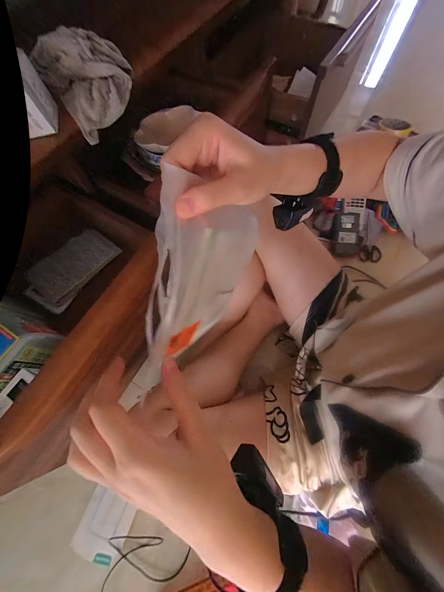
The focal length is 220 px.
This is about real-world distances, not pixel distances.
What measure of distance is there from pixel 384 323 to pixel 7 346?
22.43 inches

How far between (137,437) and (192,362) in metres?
0.295

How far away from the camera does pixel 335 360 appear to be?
32.6 centimetres

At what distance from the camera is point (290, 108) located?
1.822ft

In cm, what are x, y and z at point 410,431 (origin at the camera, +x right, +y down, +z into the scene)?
(16.5, 11.9, 19.2)

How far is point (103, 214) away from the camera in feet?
1.661

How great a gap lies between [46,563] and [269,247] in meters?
0.776

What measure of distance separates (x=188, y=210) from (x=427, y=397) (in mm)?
236

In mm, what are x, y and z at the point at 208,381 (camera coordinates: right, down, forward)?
(-27, 167, 428)

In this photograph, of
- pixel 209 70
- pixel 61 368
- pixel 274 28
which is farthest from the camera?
pixel 274 28

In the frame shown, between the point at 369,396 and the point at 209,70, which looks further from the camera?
the point at 209,70

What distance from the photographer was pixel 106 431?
0.462 feet

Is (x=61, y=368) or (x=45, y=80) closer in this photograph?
(x=61, y=368)

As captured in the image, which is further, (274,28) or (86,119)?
(274,28)

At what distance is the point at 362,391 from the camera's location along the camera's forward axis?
24.8 cm

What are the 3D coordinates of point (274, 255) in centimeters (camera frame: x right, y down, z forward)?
(11.4, -8.7, 47.2)

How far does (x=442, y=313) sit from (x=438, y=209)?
0.355 feet

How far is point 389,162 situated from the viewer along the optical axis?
26.2 centimetres

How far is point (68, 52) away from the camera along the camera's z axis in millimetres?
327

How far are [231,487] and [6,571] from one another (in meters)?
0.623

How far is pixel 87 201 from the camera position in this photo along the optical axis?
48.8 centimetres

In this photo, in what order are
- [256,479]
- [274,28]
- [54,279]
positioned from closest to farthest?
[256,479], [54,279], [274,28]

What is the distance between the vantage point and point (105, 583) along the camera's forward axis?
1.383 feet
